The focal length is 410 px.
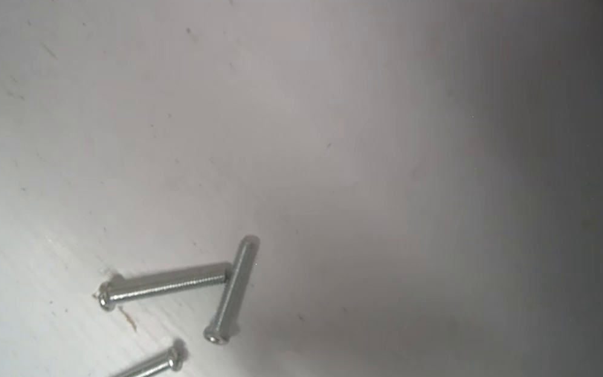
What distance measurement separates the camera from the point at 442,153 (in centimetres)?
14.2

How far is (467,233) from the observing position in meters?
0.143

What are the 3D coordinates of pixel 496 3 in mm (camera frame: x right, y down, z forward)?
(59, -53, 145)

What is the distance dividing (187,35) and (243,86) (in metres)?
0.025

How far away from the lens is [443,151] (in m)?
0.142

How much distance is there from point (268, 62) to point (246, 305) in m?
0.076

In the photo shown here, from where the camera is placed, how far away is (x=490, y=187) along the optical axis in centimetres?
14.3

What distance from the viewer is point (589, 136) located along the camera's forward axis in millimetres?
146

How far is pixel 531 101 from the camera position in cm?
14.5

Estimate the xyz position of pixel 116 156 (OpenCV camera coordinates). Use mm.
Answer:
(-64, -10, 133)

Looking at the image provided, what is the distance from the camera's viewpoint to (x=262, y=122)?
138 millimetres

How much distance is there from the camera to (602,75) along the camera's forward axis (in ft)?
0.481

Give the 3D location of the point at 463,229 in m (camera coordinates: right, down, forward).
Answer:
(0.051, 0.013, 0.142)

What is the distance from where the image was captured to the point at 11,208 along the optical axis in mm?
129

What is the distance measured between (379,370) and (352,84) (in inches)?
3.52

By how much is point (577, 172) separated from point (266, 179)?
98mm

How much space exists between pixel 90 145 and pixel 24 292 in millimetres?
55

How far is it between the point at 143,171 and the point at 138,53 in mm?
37
